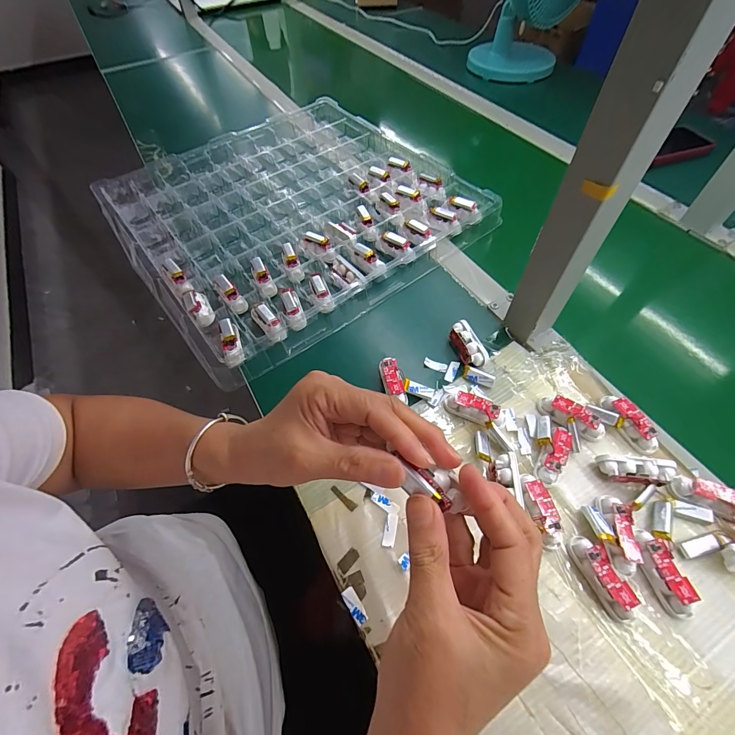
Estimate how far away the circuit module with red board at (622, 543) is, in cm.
29.7
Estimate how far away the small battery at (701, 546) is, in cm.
29.5
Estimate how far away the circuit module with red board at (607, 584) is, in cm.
28.2
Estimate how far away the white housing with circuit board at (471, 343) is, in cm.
41.1
